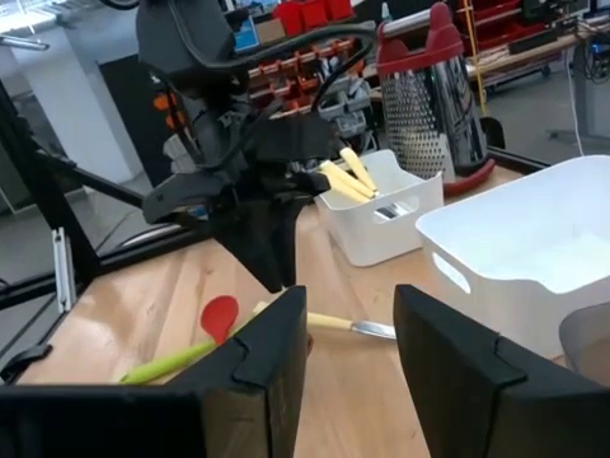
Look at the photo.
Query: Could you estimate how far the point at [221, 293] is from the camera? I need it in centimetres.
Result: I'd estimate 55.6 cm.
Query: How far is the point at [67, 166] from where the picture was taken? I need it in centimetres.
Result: The depth is 69.4 cm.
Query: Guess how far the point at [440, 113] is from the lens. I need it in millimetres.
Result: Its depth is about 585 mm.
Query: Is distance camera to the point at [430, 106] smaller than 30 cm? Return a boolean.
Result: False
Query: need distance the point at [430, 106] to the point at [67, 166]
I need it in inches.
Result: The distance is about 23.2 in.
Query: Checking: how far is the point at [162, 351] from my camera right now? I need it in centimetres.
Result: It's about 46.7 cm away.
